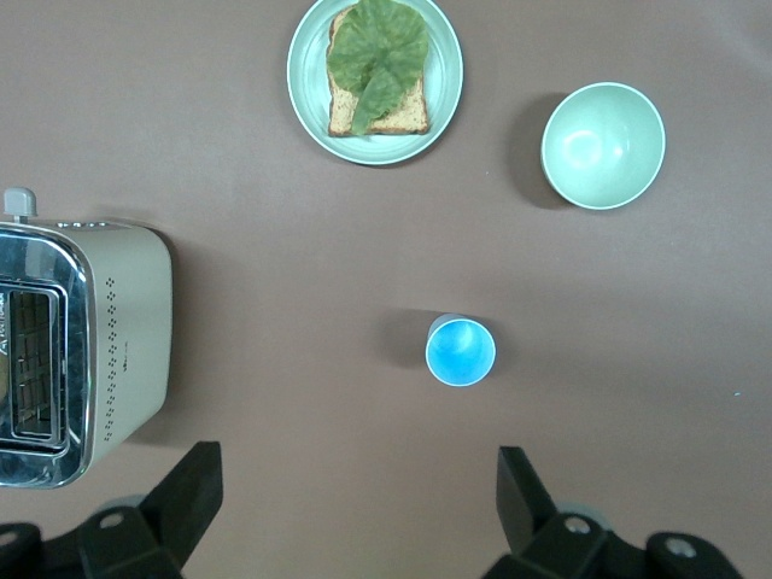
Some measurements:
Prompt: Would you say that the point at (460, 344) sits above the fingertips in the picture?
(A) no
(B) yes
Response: (B) yes

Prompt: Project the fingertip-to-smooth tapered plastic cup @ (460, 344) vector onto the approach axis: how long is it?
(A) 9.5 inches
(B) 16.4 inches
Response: (B) 16.4 inches

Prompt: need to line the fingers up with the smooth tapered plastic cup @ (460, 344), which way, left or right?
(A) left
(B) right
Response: (B) right

